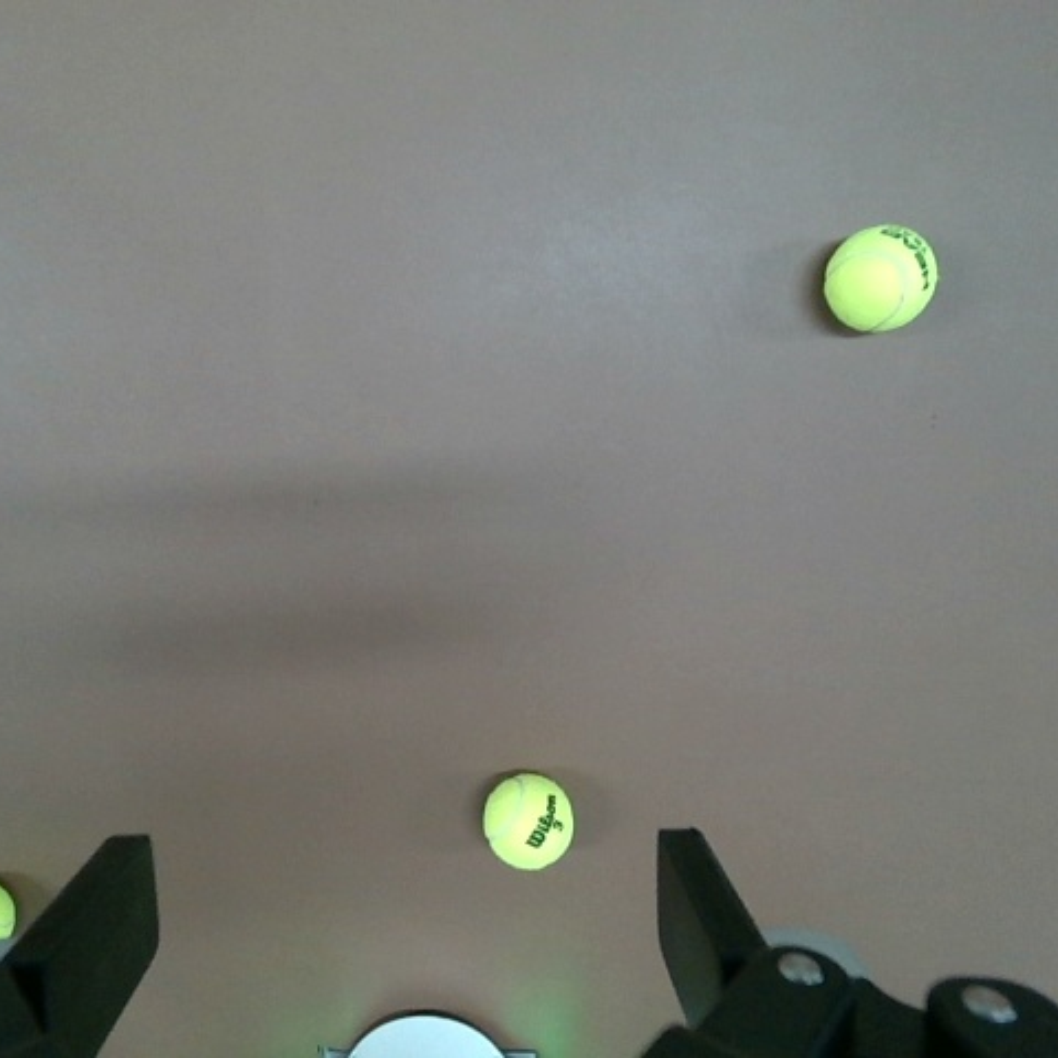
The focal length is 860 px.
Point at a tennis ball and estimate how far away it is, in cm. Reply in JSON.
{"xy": [882, 274], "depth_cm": 52.9}
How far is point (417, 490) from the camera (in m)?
0.63
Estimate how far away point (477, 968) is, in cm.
71.1
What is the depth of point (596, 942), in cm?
70.1
